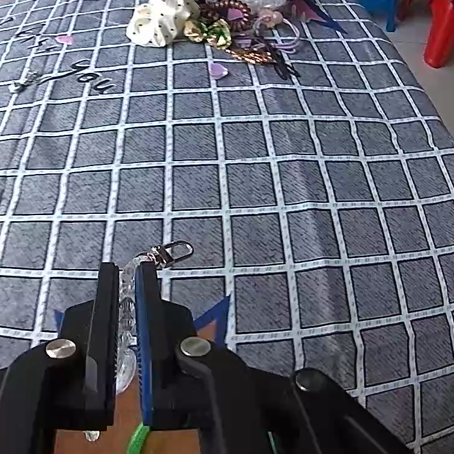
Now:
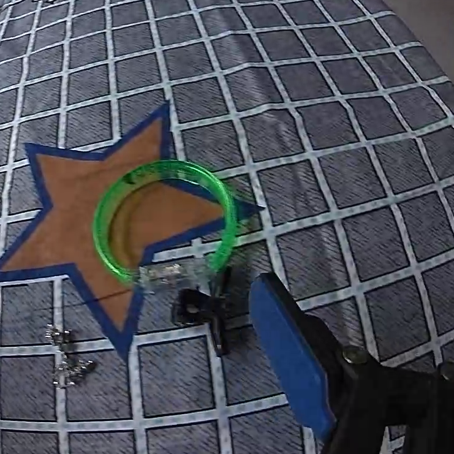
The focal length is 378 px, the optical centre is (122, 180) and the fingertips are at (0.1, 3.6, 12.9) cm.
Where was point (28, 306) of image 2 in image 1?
out of view
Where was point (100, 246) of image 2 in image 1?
out of view
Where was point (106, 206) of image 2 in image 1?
[143, 430]
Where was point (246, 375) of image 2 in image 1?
out of view
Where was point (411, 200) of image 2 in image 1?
[434, 441]
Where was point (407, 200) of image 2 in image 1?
[430, 442]
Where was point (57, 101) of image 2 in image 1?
[97, 260]
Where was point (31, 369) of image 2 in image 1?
out of view
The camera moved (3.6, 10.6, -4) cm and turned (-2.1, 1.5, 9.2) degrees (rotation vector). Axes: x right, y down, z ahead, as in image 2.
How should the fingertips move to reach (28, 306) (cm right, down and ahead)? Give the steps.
In image 1: out of view, so can't triangulate
Estimated depth: about 19.8 cm
Right of the camera: about -5.3 cm
Down from the camera: about 7.0 cm
From the fingertips = (right, down, depth) - fingertips = (-5.3, 7.0, 19.8) - (0.1, 3.6, 12.9) = (-5.4, 3.4, 6.9) cm
Would the fingertips close on that exact spot? no
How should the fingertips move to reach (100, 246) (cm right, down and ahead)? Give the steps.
In image 1: out of view, so can't triangulate
Estimated depth: about 19.3 cm
Right of the camera = (x - centre x) * depth / focal length = (100 - 122) * 19.3 / 378 = -1.1 cm
Down from the camera = (y - centre y) * depth / focal length = (246 - 180) * 19.3 / 378 = 3.4 cm
From the fingertips = (right, down, depth) - fingertips = (-1.1, 3.4, 19.3) - (0.1, 3.6, 12.9) = (-1.2, -0.2, 6.4) cm
Would the fingertips close on that exact spot? no
